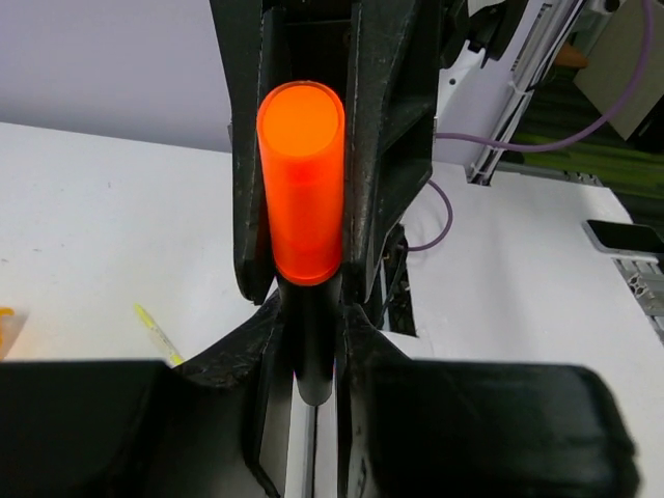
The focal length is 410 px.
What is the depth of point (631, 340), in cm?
58.9
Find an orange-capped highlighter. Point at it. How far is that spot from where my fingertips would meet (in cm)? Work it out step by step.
Where the fingertips would meet: at (315, 298), depth ≈ 14.9 cm
Orange-capped highlighter: at (301, 123), depth ≈ 7.0 cm
Ahead = object depth − fingertip depth = 7.0 − 14.9 = -7.9 cm
Right of the fingertips ≈ 0.1 cm
Down from the fingertips ≈ -3.9 cm
Distance = √(ahead² + right² + down²) = √((-7.9)² + 0.1² + (-3.9)²) = 8.8 cm
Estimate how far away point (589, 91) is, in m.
3.105
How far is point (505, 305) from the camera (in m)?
0.596
